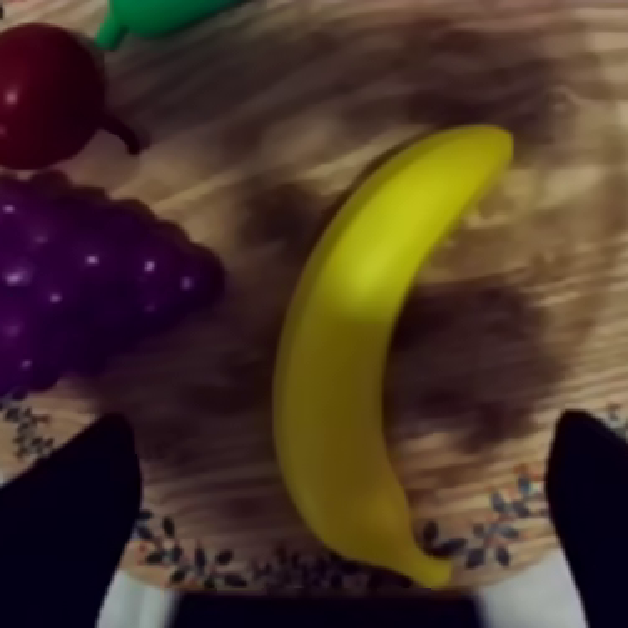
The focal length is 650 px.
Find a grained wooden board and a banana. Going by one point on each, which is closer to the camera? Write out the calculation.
Grained wooden board: at (575, 294), depth ≈ 20.7 cm
Banana: at (403, 209), depth ≈ 17.2 cm
Compare the depths: 17.2 < 20.7
Closer: banana
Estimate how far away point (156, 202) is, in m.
0.204
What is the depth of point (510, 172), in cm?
20.2
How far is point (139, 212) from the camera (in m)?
0.194
